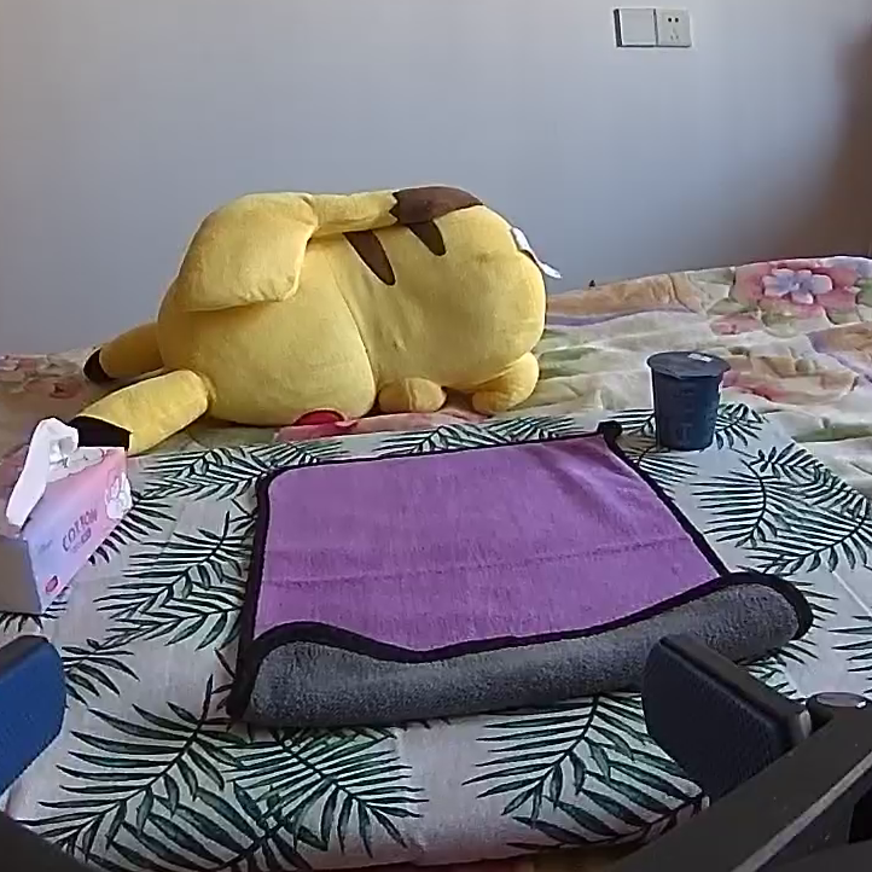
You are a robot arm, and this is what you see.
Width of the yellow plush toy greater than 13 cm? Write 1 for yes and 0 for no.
1
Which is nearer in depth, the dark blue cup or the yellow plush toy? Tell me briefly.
The dark blue cup is closer.
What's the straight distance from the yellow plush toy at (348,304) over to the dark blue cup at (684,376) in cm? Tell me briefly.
It's about 33.0 cm.
